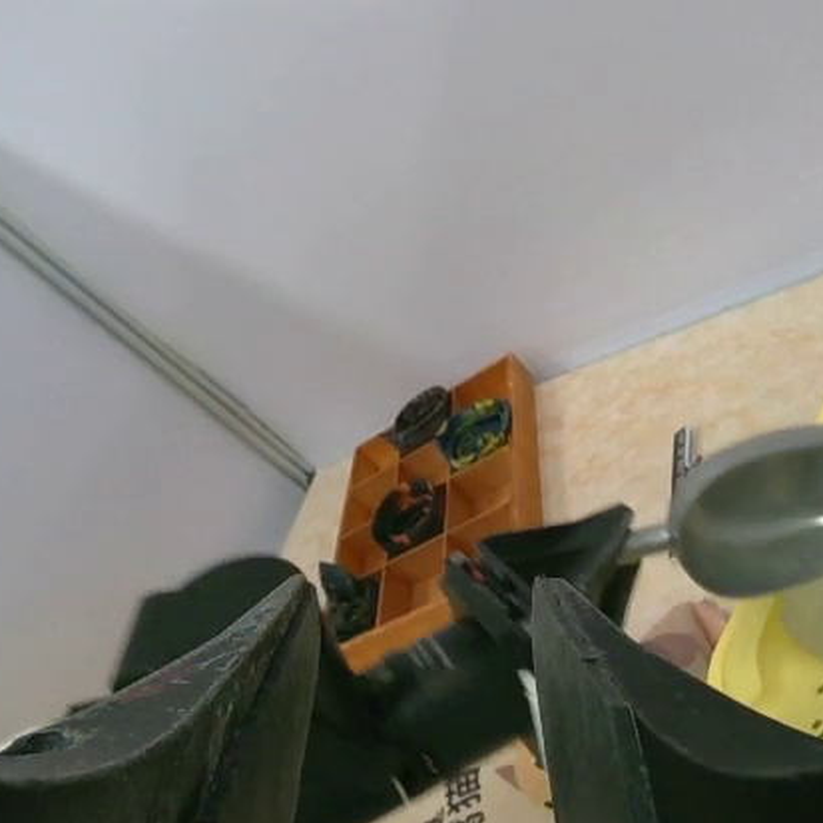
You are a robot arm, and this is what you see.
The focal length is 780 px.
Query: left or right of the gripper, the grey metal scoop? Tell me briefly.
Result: Right, that's it.
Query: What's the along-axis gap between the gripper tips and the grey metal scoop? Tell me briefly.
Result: 0.161 metres.
